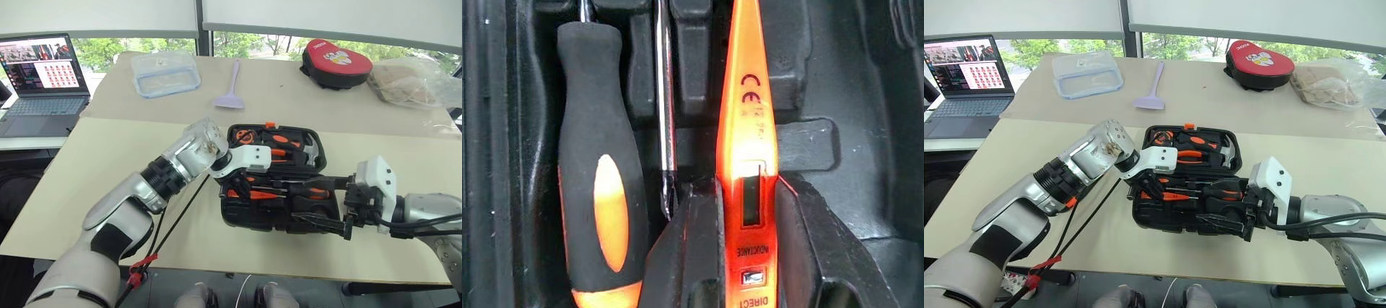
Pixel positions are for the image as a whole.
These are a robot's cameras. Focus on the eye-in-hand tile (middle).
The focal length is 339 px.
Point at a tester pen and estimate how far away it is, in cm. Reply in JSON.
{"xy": [745, 166], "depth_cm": 9.1}
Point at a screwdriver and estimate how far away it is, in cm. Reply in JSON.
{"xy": [597, 218], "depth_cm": 8.8}
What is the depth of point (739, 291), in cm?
9.1
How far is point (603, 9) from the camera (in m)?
0.099
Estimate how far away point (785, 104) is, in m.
0.106
